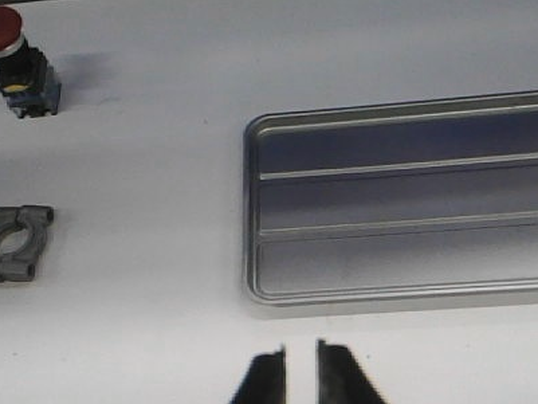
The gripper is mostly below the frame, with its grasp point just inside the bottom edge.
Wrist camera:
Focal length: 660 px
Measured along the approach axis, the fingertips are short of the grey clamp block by eleven inches.
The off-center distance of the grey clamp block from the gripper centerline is seven inches left.
